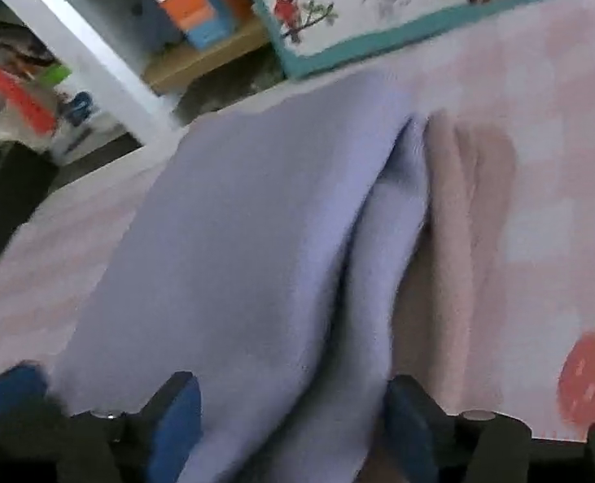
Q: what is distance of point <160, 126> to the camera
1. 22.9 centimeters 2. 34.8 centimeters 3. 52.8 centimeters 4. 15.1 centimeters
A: 3
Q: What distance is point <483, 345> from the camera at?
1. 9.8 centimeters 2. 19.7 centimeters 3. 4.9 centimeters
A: 2
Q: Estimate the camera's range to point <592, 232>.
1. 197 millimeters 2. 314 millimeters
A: 1
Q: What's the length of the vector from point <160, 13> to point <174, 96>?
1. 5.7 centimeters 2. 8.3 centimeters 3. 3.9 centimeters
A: 2
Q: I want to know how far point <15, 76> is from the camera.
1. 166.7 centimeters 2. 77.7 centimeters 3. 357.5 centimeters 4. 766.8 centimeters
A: 2
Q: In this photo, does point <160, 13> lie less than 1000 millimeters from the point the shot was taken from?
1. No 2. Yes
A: 2
